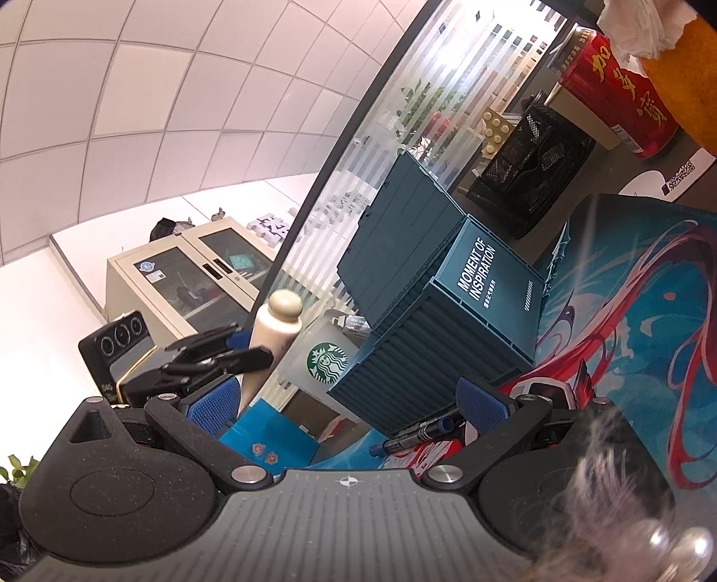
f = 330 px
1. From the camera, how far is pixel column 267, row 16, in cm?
185.7 centimeters
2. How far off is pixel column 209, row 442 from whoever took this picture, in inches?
2.5 inches
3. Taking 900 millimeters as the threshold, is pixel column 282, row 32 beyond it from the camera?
yep
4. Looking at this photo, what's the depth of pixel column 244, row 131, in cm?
272.9 centimeters
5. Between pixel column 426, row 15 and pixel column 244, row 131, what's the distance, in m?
2.797 meters
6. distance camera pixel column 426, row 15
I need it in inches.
15.7 inches
